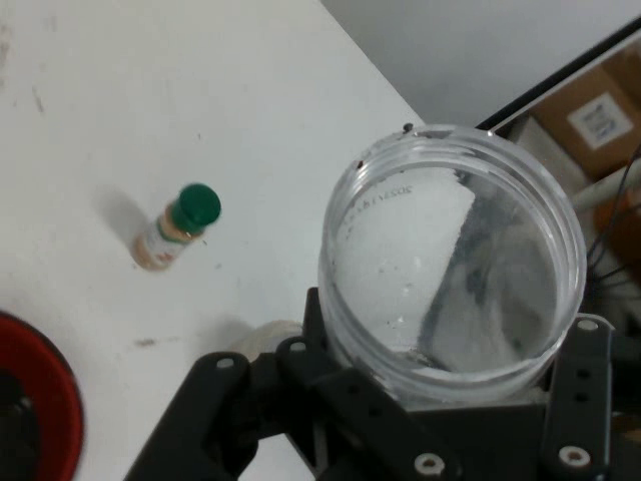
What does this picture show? A black robotic gripper is holding a clear jar over a white surface with a few other items around it.
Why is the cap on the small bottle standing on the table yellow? The cap on the small bottle is actually green, not yellow.
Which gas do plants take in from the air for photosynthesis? Plants take in carbon dioxide for photosynthesis.
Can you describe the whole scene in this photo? A black gripper holds a clear, open plastic jar above a white table. A small bottle with a green cap stands on the table, and part of a red, round container shows at the left edge. At the right, beyond the table, there are a cardboard box with a white label and some dark cables.
What depth would a depth sensor at the camera report for pixel (x=125, y=294)? Round it. It's about 20 inches away.
Which is farther out, the green-capped spice bottle at (x=175, y=225) or the red bowl at (x=40, y=402)? I think the green-capped spice bottle.
